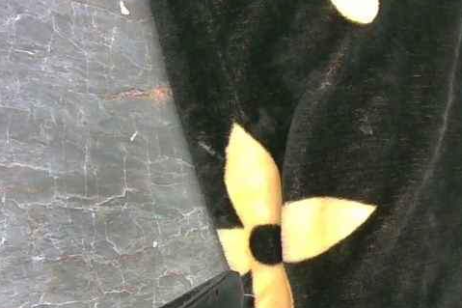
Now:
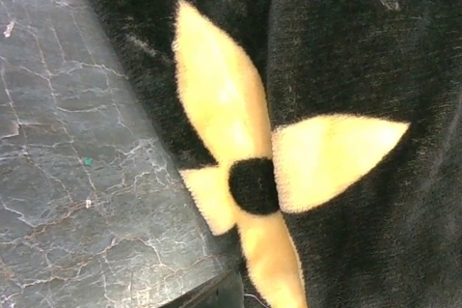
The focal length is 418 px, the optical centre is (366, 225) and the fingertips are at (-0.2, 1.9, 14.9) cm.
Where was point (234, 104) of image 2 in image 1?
[260, 187]
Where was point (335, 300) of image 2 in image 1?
out of view
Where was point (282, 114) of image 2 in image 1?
[289, 194]
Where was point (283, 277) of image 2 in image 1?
out of view
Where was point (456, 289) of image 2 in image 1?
out of view
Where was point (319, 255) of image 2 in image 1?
[307, 294]
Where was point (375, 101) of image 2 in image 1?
[353, 190]
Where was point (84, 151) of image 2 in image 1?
[159, 210]
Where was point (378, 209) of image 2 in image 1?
[351, 263]
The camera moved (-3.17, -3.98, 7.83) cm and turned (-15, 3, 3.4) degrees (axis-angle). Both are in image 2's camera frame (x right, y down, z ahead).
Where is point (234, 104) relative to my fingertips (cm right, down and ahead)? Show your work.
In image 1: (260, 187)
Lens distortion: small
Without the rotation = (260, 187) rotated by (15, -3, -3.4) degrees = (224, 78)
Parallax in y = 78 - 104 = -26 px
Pixels from centre = 78 - 225 = -147 px
Depth = (focal length × move down - pixels from centre × move ahead) / parallax = (418 × (-3.98) - (-147) × 7.83) / (-26) = (-1663.64 - (-1151.01)) / (-26) = -512.63 / (-26) = 19.7 cm
Right of the camera = (x - centre x) × depth / focal length = (234 - 366) × 19.7 / 418 = -6.2 cm
Down from the camera = (y - centre y) × depth / focal length = (104 - 225) × 19.7 / 418 = -5.7 cm
From the fingertips = (right, down, depth) - fingertips = (-6.2, -5.7, 19.7) - (-0.2, 1.9, 14.9) = (-6.0, -7.6, 4.8) cm
Between the fingers? no
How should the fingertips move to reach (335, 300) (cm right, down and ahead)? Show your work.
In image 1: out of view, so can't triangulate
Estimated depth ≈ 21.2 cm
Right of the camera = (x - centre x) × depth / focal length = (335 - 366) × 21.2 / 418 = -1.6 cm
Down from the camera = (y - centre y) × depth / focal length = (300 - 225) × 21.2 / 418 = 3.8 cm
From the fingertips = (right, down, depth) - fingertips = (-1.6, 3.8, 21.2) - (-0.2, 1.9, 14.9) = (-1.4, 1.9, 6.3) cm
Between the fingers? no
